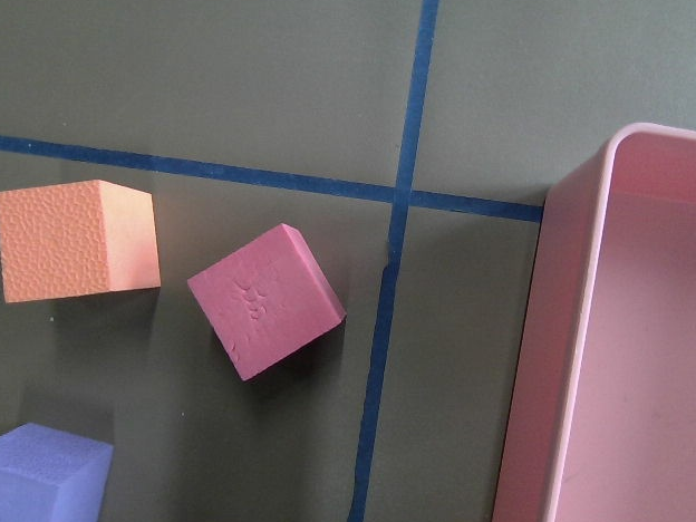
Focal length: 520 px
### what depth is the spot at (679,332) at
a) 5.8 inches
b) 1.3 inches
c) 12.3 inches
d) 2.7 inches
c

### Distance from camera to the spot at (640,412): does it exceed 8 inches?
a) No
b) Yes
b

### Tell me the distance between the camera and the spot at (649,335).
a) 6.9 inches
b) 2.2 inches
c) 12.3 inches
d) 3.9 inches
c

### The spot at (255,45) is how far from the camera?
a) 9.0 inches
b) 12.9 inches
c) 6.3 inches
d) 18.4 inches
b

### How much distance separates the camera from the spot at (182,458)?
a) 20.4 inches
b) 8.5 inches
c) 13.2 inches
c

